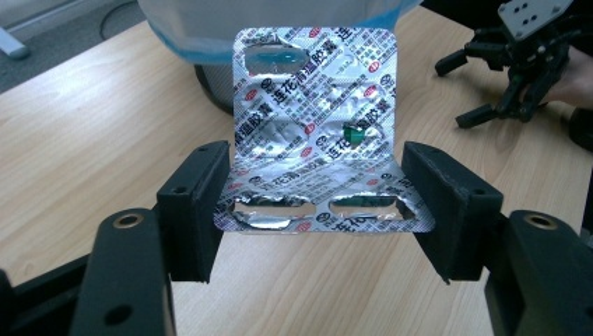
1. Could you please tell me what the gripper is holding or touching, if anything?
The gripper is holding a bent silver foil blister pack between its two black fingers.
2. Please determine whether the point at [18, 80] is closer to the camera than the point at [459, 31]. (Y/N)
N.
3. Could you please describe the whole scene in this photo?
A silver foil sheet with printed Chinese characters and several torn-open pockets is in the foreground, between two black gripper fingers, above a light wood-grain surface. Behind it is part of a dark container lined with a translucent bag. At the upper right there is a black, jointed mechanical device with part of a person's hand beside it, and a grey floor is visible at the upper left.
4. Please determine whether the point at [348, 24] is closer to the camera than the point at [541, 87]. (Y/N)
Y.
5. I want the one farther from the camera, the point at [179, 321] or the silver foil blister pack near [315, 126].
The point at [179, 321].
